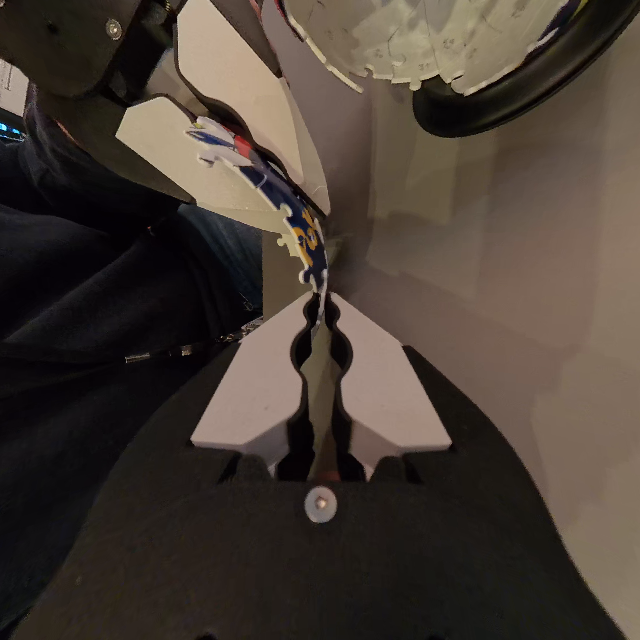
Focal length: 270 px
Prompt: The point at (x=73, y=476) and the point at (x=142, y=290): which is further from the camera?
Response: the point at (x=142, y=290)

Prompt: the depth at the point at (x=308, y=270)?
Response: approximately 11.4cm

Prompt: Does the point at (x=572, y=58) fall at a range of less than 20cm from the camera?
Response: yes

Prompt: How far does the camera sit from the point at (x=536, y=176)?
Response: approximately 10.7cm

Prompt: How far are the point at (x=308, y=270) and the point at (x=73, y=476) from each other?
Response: approximately 20.2cm

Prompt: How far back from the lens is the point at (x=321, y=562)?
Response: approximately 4.3cm

